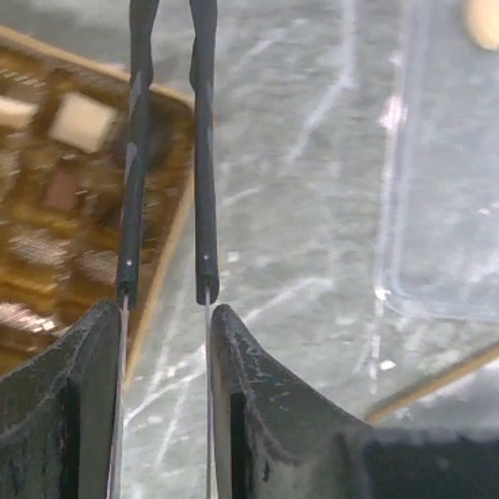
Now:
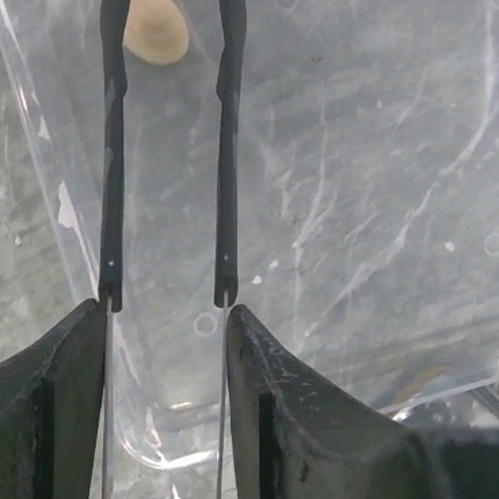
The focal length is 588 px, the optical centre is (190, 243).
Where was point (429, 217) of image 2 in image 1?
out of view
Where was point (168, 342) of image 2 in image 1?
[415, 230]
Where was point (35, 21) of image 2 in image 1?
out of view
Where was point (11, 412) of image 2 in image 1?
on the gripper
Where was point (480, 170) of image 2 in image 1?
out of view
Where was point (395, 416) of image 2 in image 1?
out of view
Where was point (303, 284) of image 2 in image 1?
out of view
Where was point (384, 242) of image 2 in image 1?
out of view
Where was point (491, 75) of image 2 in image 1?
out of view
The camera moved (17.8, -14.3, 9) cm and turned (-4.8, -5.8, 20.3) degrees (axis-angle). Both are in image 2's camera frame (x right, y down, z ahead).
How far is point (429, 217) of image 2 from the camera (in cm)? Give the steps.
Match in image 1: out of view, so can't triangulate
Depth ≈ 27.4 cm
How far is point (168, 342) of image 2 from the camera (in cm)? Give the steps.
Match in image 1: (415, 230)
Lens distortion: small
With the camera's turn undone = (415, 230) rotated by (4.8, 5.8, -20.3) degrees = (459, 87)
Disparity in x = 459 − 168 = 291 px
Pixels from centre = 459 − 190 = 269 px
Depth = (focal length × move right − pixels from centre × move ahead) ÷ disparity = (588 × 17.8 − 269 × 9) ÷ 291 = (10466.4 − 2421) ÷ 291 = 8045.4 ÷ 291 = 27.6 cm
